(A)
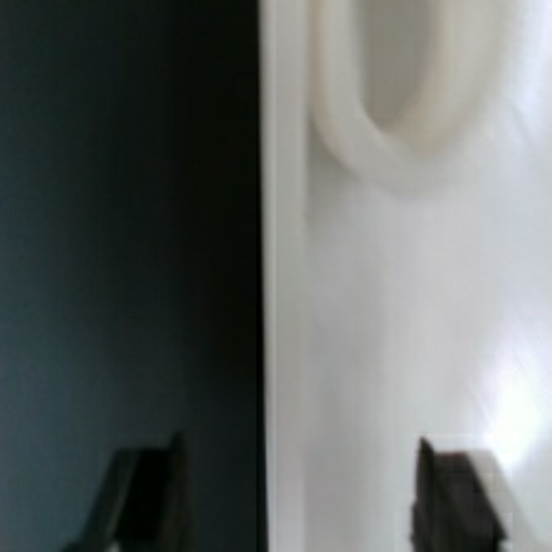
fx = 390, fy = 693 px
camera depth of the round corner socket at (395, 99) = 101 mm
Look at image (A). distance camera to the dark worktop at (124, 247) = 101 mm
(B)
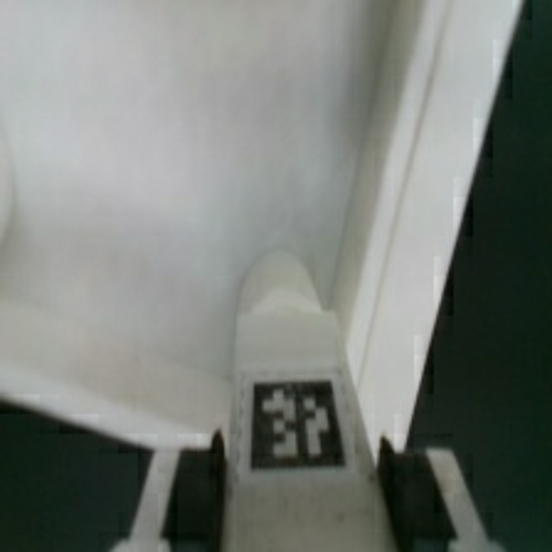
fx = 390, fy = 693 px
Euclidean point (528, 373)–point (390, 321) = 86 mm
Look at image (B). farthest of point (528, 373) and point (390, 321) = point (528, 373)
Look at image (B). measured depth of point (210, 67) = 141 mm
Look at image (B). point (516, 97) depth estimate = 154 mm
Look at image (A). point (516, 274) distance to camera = 108 mm
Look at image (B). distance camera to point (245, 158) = 148 mm
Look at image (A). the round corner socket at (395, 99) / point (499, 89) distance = 27 mm
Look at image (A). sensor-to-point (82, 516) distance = 110 mm
